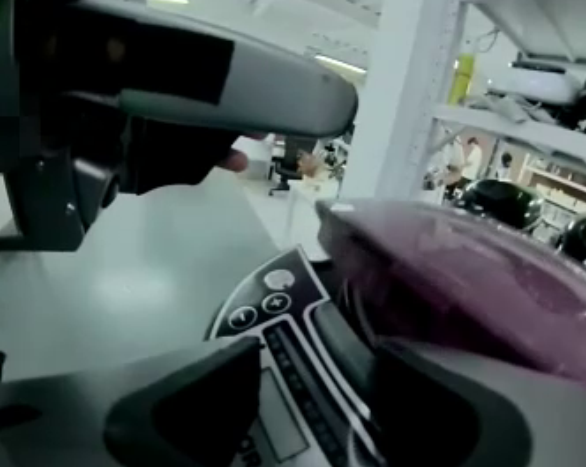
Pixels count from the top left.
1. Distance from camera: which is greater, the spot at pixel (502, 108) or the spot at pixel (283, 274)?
spot at pixel (502, 108)
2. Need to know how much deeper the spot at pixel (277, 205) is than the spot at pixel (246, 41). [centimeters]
359.4
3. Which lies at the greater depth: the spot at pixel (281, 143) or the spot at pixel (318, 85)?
spot at pixel (281, 143)
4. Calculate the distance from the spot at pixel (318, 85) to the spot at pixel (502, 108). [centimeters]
77.1
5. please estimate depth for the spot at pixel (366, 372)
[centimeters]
11.7
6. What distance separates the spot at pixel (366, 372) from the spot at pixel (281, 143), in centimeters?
442.0
